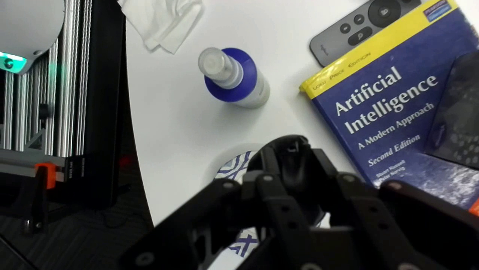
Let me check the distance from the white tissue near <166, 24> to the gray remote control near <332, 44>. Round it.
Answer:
around 24 cm
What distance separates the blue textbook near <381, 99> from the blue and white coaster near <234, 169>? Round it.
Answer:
around 20 cm
